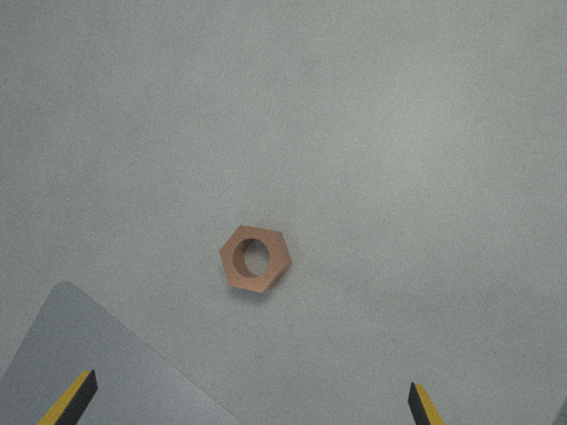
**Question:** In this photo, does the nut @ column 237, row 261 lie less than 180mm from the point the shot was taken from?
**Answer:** no

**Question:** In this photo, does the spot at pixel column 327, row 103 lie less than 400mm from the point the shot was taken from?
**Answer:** yes

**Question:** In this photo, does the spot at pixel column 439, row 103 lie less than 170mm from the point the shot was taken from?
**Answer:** no

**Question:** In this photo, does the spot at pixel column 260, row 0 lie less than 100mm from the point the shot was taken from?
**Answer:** no

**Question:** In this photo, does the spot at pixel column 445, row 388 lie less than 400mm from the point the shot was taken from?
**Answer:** yes

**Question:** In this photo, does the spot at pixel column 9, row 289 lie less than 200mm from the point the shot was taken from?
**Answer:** no

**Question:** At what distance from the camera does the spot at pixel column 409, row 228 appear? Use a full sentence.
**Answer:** Looking through the camera, the spot at pixel column 409, row 228 is about 229mm away.

